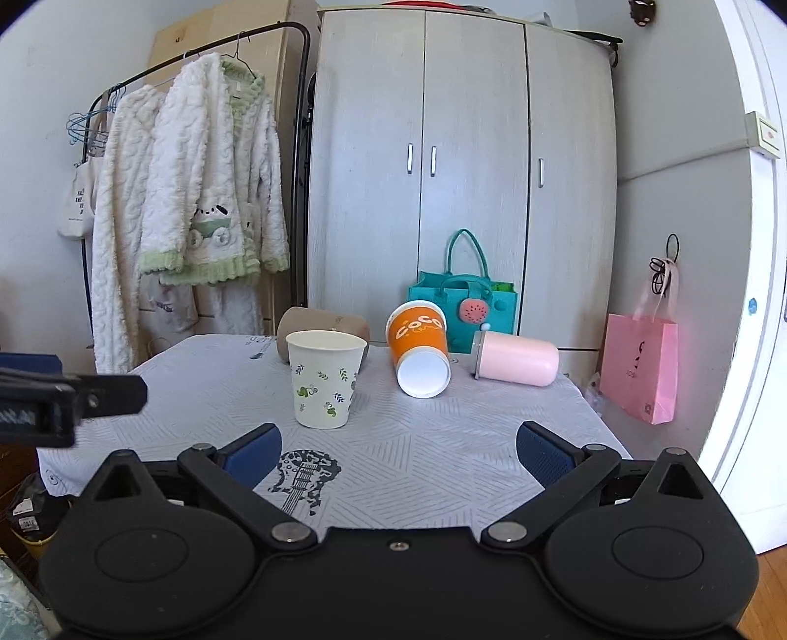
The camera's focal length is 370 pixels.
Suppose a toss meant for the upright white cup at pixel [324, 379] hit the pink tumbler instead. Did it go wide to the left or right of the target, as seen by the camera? right
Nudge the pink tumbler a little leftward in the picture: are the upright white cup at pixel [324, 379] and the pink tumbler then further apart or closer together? closer together
